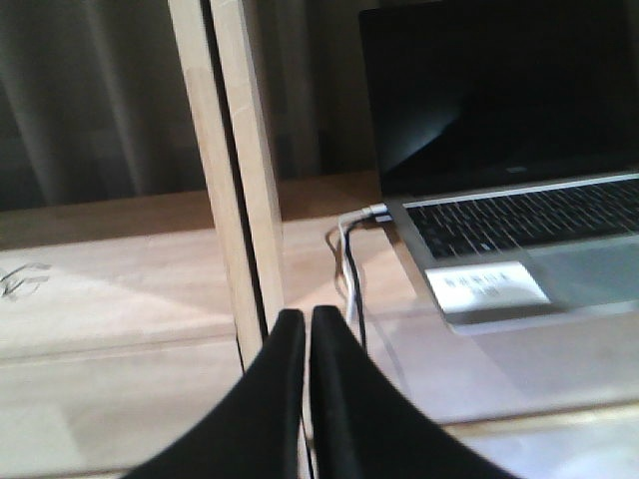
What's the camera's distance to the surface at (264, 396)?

Roughly 7.9cm

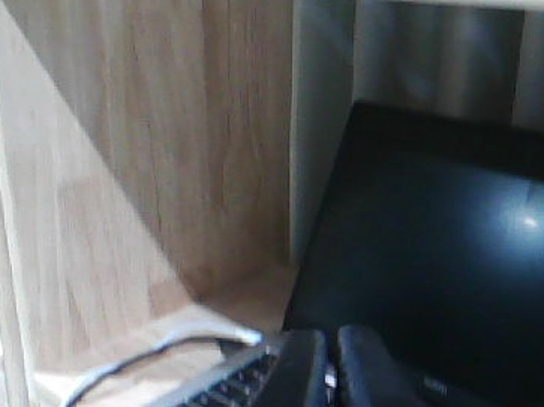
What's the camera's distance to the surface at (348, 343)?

Roughly 11.0cm

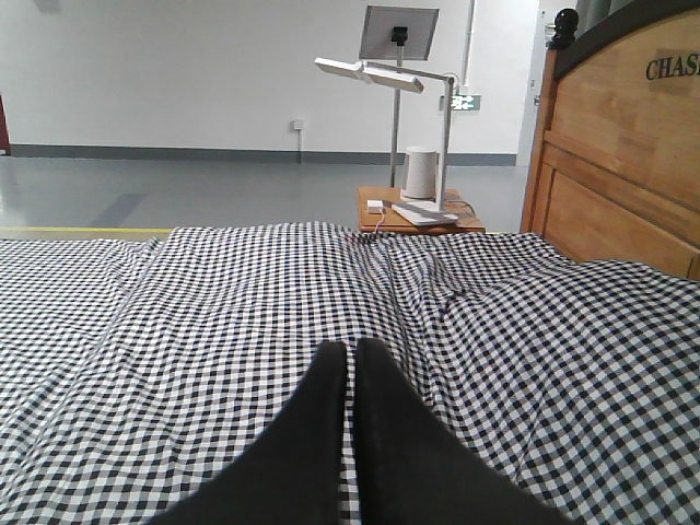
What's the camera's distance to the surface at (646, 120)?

Roughly 104.3cm

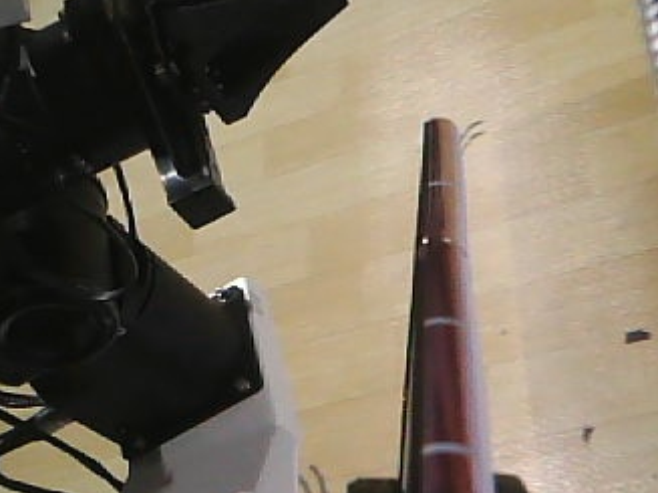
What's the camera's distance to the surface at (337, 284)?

Roughly 163.3cm

